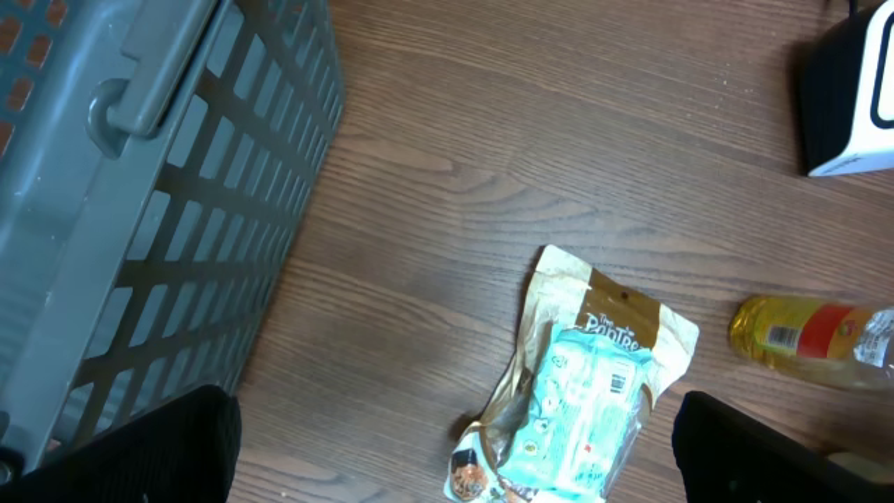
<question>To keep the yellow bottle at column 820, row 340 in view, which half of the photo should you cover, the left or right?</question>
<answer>left</answer>
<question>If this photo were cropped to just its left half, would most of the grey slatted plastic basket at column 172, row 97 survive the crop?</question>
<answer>yes</answer>
